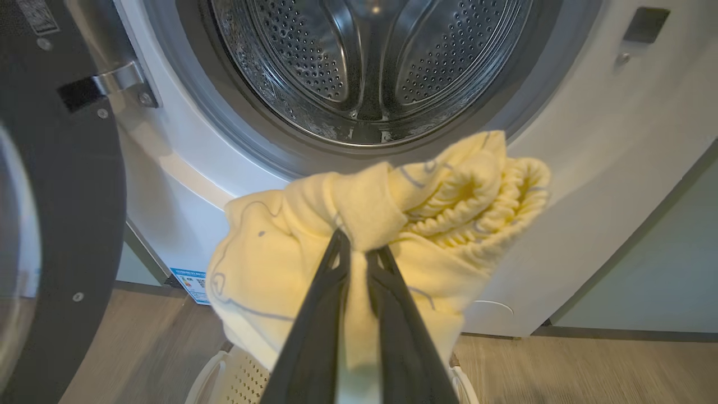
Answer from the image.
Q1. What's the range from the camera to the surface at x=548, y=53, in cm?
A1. around 19.3 centimeters

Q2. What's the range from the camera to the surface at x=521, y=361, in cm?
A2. around 45.7 centimeters

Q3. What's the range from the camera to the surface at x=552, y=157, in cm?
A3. around 24.7 centimeters

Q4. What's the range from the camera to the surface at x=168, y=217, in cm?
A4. around 34.5 centimeters

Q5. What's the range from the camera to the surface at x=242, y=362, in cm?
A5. around 35.9 centimeters

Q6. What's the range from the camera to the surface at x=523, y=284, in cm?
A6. around 35.3 centimeters

